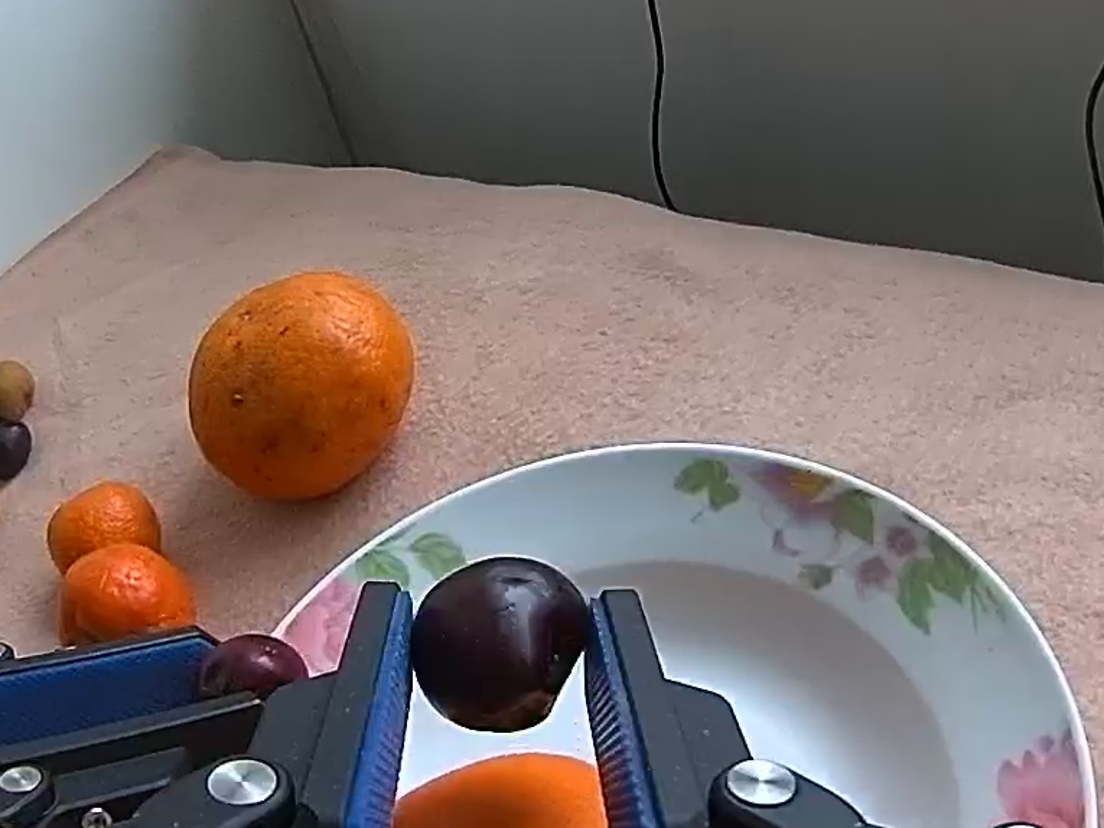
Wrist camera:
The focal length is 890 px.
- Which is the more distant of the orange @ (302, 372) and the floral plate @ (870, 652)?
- the orange
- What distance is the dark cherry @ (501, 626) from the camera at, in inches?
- 4.3 inches
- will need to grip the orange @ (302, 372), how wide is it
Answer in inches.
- 2.7 inches
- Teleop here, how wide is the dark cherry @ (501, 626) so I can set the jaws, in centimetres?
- 2.1 centimetres
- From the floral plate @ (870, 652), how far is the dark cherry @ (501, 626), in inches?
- 4.0 inches
